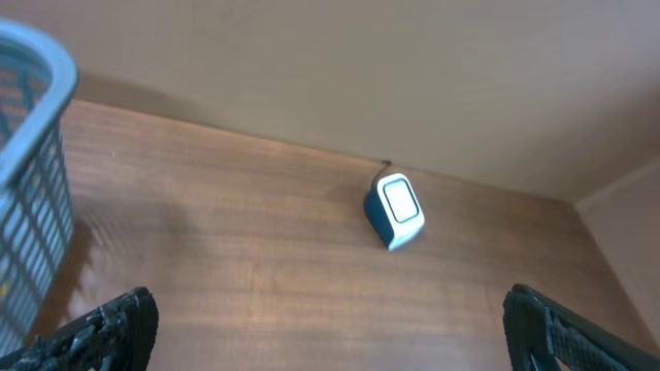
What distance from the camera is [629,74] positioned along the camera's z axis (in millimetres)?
634

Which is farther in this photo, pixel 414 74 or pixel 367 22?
pixel 414 74

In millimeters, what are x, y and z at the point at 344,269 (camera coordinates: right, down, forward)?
(25, 149, 597)

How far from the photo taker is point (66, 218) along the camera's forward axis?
0.398 m

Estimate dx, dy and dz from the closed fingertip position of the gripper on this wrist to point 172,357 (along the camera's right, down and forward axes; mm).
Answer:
(-204, 189, 336)

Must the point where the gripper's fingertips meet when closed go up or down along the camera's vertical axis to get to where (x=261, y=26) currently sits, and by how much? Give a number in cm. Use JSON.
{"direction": "up", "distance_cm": 28.3}

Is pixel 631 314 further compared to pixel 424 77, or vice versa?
pixel 631 314

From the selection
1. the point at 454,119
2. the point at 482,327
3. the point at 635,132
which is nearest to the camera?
the point at 482,327

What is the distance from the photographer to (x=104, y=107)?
0.614 m

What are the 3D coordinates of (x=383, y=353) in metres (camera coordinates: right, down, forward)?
(0.084, 0.268, 0.532)

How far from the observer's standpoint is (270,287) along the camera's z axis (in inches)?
20.91

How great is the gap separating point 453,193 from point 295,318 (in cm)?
51.1

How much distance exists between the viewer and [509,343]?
90 millimetres

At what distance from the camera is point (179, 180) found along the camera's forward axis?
0.583m

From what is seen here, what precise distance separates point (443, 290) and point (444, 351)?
0.377 feet

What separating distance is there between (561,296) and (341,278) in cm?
54.1

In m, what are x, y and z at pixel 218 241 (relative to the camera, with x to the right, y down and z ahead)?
(-0.183, 0.091, 0.544)

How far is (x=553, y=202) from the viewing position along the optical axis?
96.6 cm

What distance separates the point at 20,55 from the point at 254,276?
0.385m

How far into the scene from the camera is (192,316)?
46.6cm

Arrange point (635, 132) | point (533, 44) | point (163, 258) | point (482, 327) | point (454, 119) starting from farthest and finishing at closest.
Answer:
point (635, 132), point (454, 119), point (482, 327), point (533, 44), point (163, 258)

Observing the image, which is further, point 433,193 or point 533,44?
point 433,193

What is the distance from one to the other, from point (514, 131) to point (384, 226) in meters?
0.382

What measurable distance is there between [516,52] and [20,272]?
2.422 ft

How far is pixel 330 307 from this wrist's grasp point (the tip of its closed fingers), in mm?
480

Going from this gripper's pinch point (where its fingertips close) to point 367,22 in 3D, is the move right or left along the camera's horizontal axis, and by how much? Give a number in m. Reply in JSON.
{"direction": "right", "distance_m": 0.059}

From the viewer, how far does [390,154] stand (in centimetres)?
78.7
